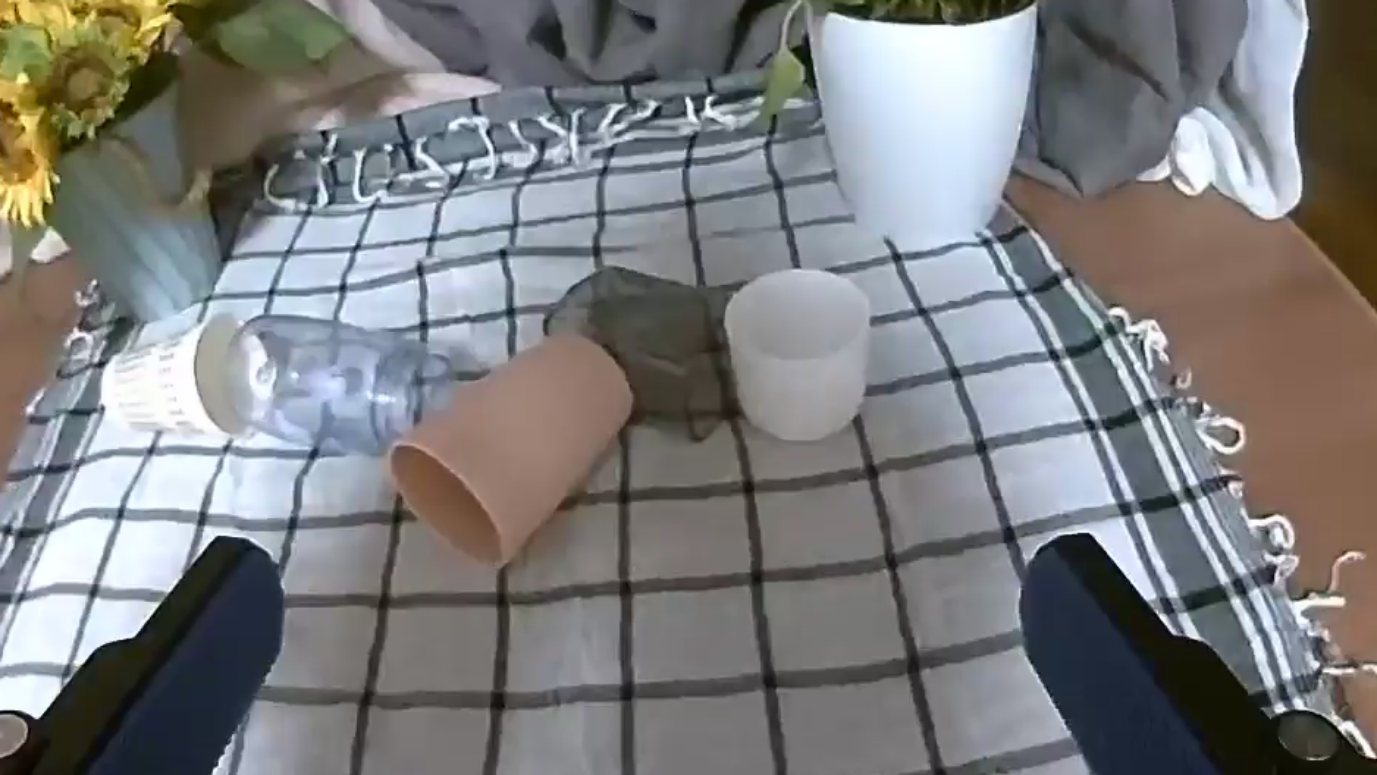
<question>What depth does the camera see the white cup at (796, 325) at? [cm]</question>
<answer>41.6 cm</answer>
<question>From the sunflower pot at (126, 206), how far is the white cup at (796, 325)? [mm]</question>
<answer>447 mm</answer>
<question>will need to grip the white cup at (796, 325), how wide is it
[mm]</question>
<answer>62 mm</answer>
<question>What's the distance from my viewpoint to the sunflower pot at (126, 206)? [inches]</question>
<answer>21.2 in</answer>
